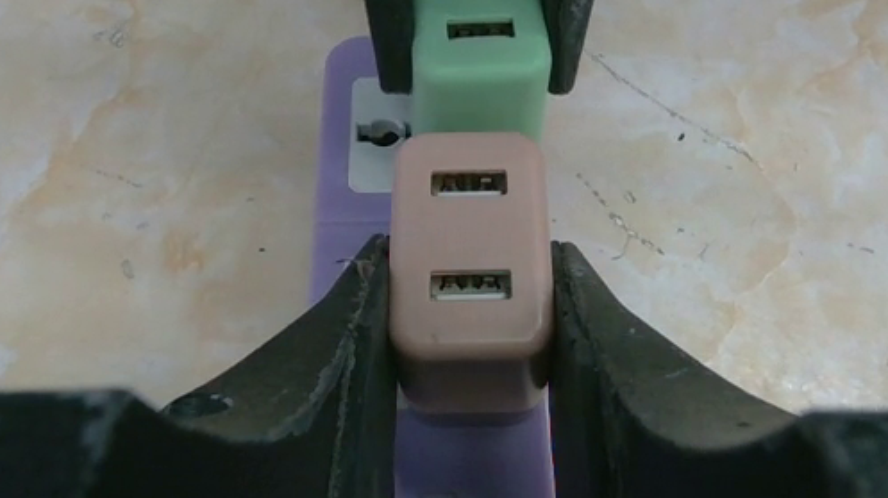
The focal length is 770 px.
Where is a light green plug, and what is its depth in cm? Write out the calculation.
Position in the image: (481, 54)
Endpoints: (416, 32), (546, 34)
Span in pixels = sqrt((546 - 416)^2 + (34 - 32)^2) = 130 px
Actual span: about 2.4 cm
Depth = focal length * actual span / span in pixels = 770 * 2.4 / 130 = 14.2 cm
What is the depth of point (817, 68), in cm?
23.1
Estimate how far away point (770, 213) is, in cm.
20.7
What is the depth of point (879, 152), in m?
0.21
